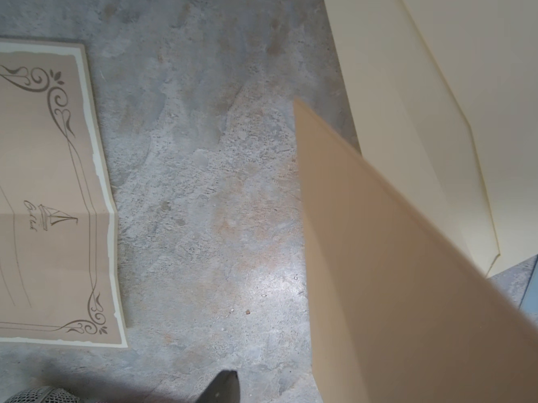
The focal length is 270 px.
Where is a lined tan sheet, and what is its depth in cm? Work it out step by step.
Position in the image: (20, 190)
Opposite edges: (28, 40), (28, 342)
Size in pixels = 342 - 40 = 302 px
Physical size ≈ 19.2 cm
Distance = focal length · physical size / size in pixels = 270 · 19.2 / 302 = 17.2 cm
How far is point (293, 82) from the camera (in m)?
0.16
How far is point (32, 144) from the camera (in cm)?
15.7
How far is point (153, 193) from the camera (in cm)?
17.3
